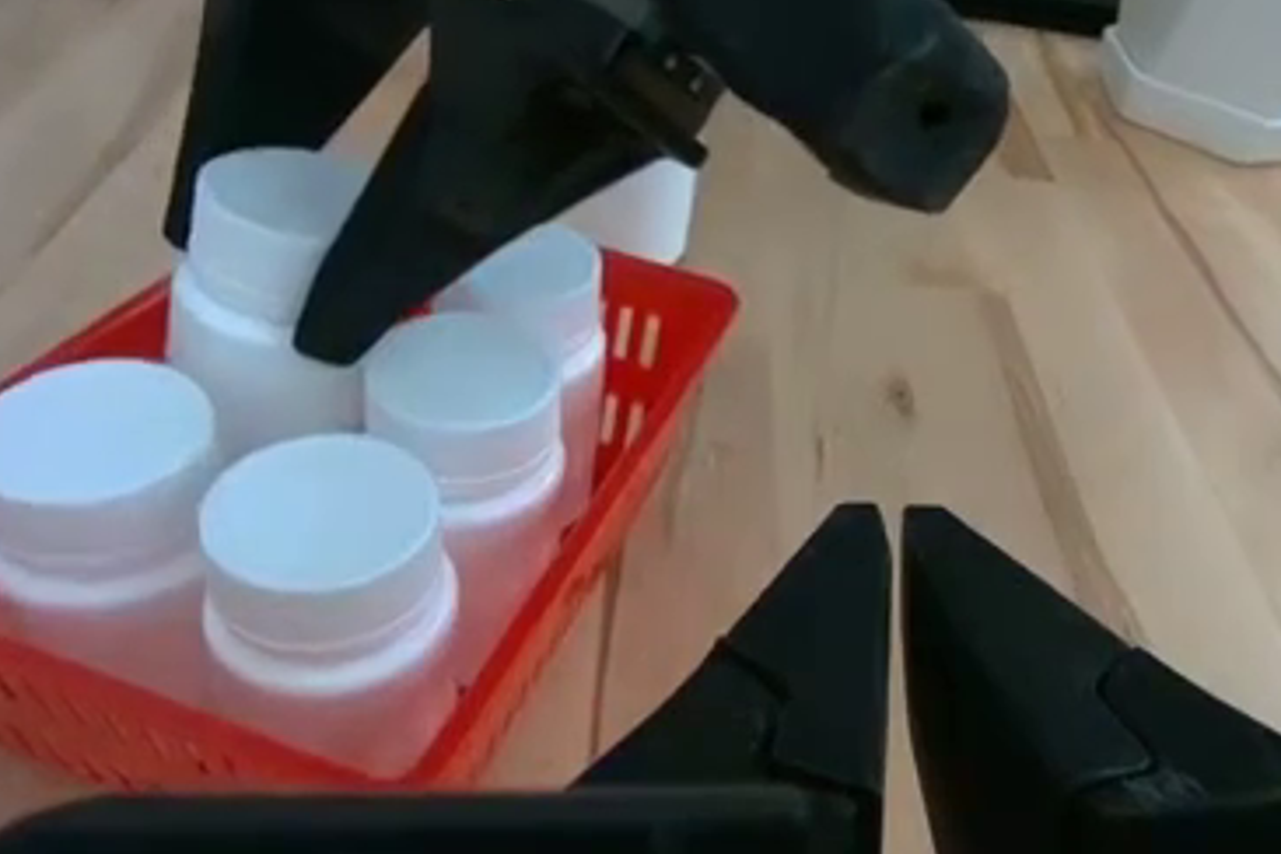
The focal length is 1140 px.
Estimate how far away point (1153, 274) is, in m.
0.449
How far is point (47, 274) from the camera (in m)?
0.328
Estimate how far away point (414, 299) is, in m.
0.206
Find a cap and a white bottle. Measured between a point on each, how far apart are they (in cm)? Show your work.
Cap: at (320, 516), depth ≈ 17.9 cm
White bottle: at (330, 617), depth ≈ 16.7 cm
Gap in the image plane ≈ 1.5 cm
Depth gap = 17.9 − 16.7 = 1.2 cm
Total distance = √(gap in the image plane² + depth gap²) = √(1.5² + 1.2²) = 1.9 cm
